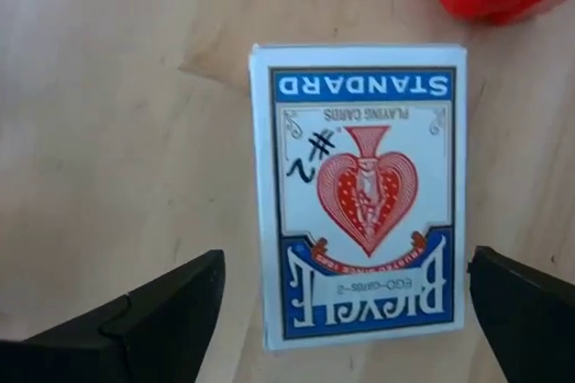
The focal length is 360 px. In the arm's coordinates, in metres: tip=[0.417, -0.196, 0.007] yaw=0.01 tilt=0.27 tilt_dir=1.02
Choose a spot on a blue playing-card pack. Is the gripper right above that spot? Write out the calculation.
Blue playing-card pack: pixel (360, 188)
Spot straight below the gripper: (346, 262)
Error right in the image ~ 0.004 m
Error up in the image ~ 0.023 m
Image right, in the arm's axes = (cos(yaw), sin(yaw)) = (cos(0.01), sin(0.01)) = (1.000, 0.010)
Image up, in the arm's axes = (-sin(yaw), cos(yaw)) = (-0.010, 1.000)
Move = error right * image right + error up * image up = 0.004 * (1.000, 0.010) + 0.023 * (-0.010, 1.000) = (0.004, 0.023) m
New position = tip + move = (0.417, -0.196) + (0.004, 0.023) = (0.421, -0.173) m
Length of the move = sqrt(0.004**2 + 0.023**2) = 0.023 m
Lined up (within 0.02 m)? 0.023 >= 0.02, so no
